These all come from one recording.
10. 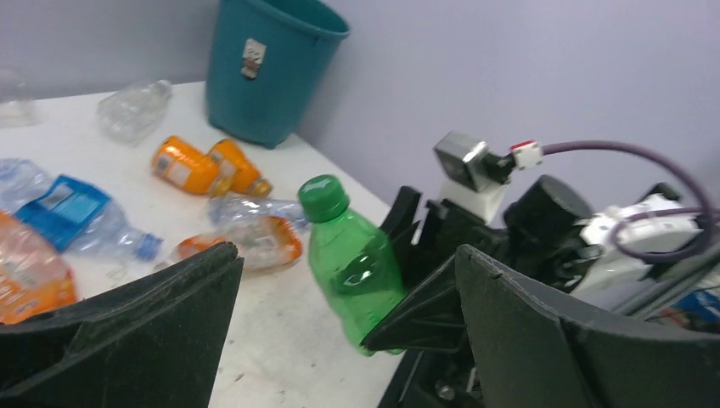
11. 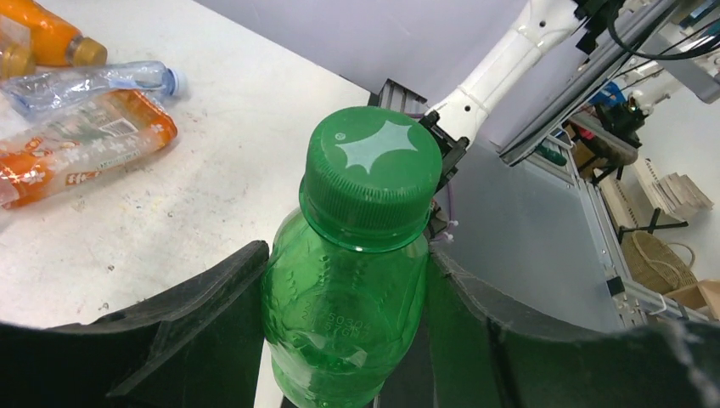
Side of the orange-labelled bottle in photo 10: left.
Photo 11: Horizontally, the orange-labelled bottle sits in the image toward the left.
